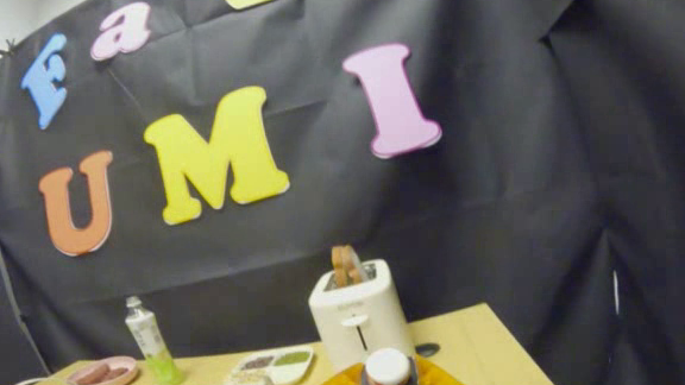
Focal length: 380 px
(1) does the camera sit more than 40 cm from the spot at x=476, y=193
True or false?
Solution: True.
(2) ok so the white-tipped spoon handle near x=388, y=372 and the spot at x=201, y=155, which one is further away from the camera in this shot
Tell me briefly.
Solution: The spot at x=201, y=155 is further away.
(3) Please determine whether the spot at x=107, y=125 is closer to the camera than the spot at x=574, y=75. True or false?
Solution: False.
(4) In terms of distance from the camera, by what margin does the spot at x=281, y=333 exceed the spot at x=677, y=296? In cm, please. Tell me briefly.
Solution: Around 35.9 cm, I think.
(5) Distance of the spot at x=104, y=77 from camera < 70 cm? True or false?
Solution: False.
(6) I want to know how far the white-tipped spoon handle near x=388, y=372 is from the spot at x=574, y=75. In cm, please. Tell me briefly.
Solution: Just about 91.5 cm.
